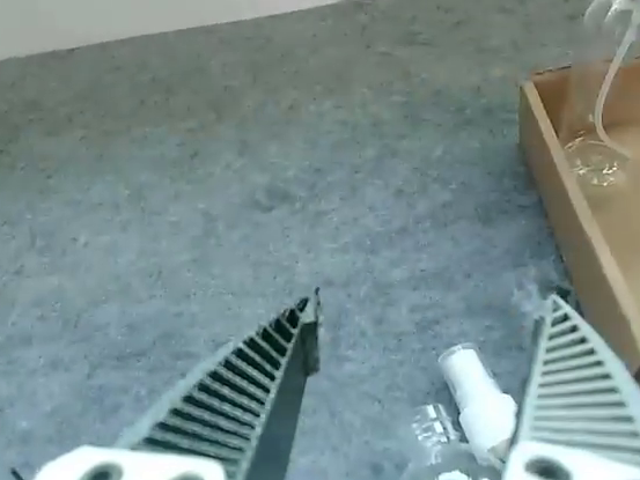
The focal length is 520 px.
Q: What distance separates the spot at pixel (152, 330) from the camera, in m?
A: Depth: 0.259 metres.
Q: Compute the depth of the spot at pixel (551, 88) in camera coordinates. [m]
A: Its depth is about 0.251 metres.
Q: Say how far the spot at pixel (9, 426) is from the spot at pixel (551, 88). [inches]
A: roughly 11.8 inches
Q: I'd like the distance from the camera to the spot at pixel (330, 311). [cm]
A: Maybe 24.4 centimetres.
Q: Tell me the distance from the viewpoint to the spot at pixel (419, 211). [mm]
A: Somewhere near 268 millimetres.
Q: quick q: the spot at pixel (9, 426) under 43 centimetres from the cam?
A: yes
